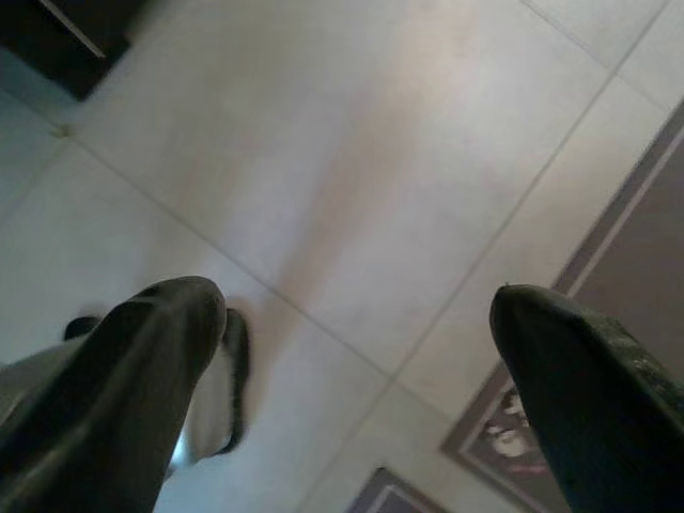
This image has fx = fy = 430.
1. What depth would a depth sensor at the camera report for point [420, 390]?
61.2 centimetres
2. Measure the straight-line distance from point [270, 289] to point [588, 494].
55.9 centimetres
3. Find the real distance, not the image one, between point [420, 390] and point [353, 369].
10.0 centimetres
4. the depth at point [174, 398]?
7.4 centimetres
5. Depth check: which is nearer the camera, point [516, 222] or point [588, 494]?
point [588, 494]
